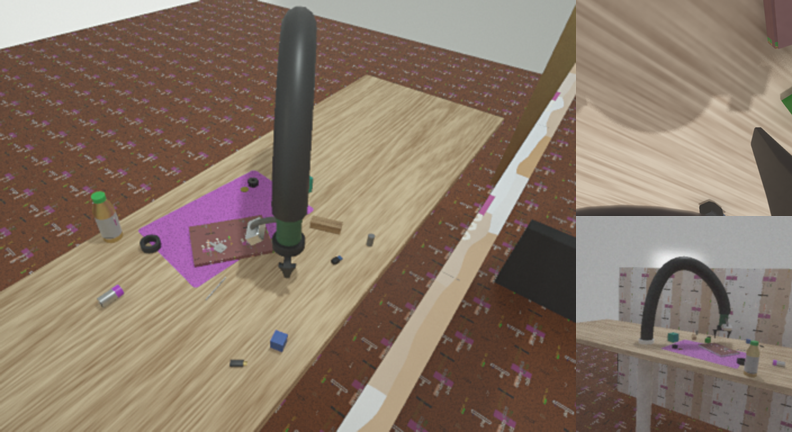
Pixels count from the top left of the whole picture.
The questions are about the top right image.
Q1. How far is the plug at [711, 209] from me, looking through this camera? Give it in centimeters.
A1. 17.7 centimeters

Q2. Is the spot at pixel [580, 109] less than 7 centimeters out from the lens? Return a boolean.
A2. false

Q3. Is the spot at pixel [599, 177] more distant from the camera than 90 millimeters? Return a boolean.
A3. true

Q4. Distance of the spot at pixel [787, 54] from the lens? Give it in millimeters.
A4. 109 millimeters

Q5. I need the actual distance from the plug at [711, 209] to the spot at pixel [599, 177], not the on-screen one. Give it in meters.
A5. 0.097 meters

